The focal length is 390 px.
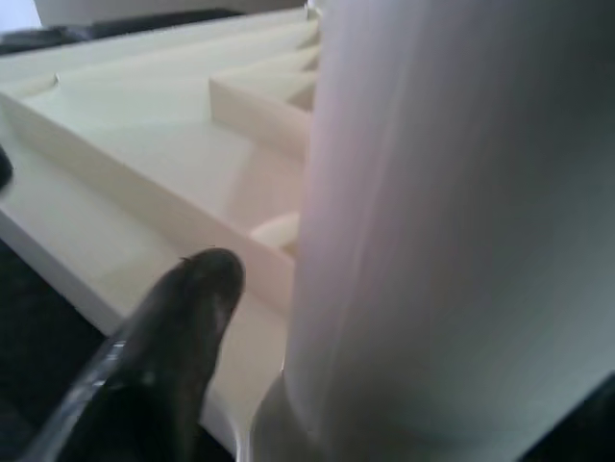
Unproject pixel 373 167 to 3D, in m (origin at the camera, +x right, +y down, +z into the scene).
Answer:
(0.009, -0.008, 0.052)

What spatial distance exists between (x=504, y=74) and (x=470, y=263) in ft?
0.08

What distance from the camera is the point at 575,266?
2.10 inches

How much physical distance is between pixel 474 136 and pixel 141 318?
5.9 cm

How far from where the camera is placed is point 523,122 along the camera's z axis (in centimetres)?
4.6

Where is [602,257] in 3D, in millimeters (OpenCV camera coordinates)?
(40, 4, 52)

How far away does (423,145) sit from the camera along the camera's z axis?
5.0 cm

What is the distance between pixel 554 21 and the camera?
0.135ft

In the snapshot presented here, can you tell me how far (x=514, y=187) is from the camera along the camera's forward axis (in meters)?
0.05

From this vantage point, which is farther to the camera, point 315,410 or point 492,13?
point 315,410

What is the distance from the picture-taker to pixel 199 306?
0.236 ft

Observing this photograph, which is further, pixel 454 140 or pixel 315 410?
pixel 315 410

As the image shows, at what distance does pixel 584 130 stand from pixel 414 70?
21 mm

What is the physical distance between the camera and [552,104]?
1.74 inches

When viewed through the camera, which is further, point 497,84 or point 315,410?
point 315,410

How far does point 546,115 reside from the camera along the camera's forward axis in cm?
4.5

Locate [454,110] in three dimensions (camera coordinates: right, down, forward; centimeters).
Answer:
(1.8, -1.4, 4.7)

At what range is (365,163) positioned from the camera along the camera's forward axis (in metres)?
0.05

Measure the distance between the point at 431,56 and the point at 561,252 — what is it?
0.104 feet
